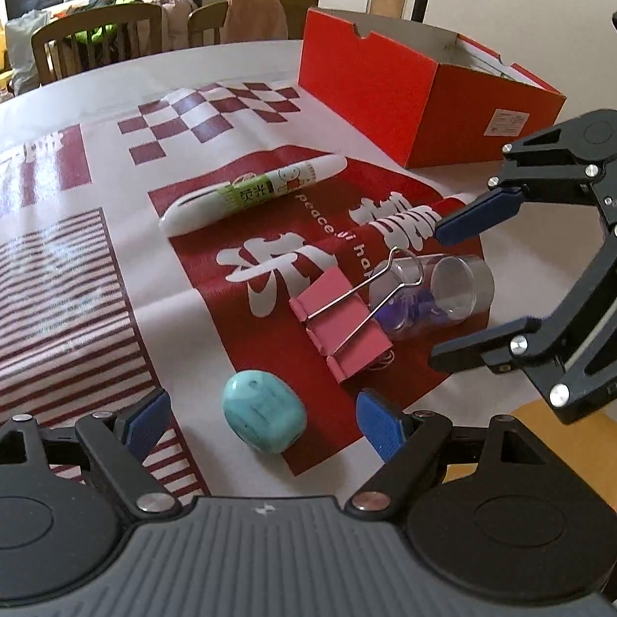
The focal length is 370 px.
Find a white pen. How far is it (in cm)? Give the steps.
Location: (254, 193)
Endpoints: (246, 176), (257, 205)
Size in pixels = sqrt((257 - 246)**2 + (205 - 176)**2) = 31 px
Physical size ~ 2.1 cm
Depth = focal length * physical size / size in pixels = 370 * 2.1 / 31 = 25.1 cm
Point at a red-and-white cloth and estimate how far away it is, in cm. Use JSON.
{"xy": [23, 274], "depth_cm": 20.2}
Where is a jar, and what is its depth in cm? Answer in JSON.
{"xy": [430, 294], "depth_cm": 17.2}
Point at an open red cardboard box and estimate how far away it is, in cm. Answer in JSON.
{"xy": [415, 108], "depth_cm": 25.1}
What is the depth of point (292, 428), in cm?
14.4
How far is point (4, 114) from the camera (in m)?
0.355
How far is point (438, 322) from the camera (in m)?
0.178
